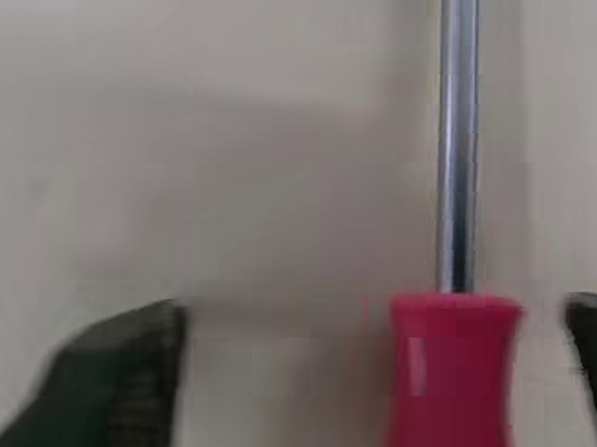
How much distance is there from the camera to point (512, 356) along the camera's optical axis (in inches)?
3.95

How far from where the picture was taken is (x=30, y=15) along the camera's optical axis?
10.9 cm

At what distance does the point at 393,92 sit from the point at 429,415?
5.0cm

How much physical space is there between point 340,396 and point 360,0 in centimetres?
6.2

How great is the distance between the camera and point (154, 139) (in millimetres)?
109

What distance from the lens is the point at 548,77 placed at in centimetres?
11.8

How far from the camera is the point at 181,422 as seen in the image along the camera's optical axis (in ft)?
0.336

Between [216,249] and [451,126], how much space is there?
1.60 inches

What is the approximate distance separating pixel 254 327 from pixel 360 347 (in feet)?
0.053

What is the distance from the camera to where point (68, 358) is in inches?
3.07

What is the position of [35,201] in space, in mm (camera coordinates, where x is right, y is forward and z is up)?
(-38, 106, 3)

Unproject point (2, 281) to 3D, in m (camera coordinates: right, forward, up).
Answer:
(-0.042, 0.104, -0.008)

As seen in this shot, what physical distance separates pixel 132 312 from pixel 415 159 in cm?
4.9

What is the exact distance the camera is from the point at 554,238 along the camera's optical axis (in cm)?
11.5

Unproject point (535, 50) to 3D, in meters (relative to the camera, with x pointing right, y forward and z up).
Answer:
(0.039, 0.119, 0.029)

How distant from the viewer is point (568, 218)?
0.379 ft

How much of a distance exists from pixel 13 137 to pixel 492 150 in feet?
0.241

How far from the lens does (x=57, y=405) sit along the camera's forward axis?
0.229 ft
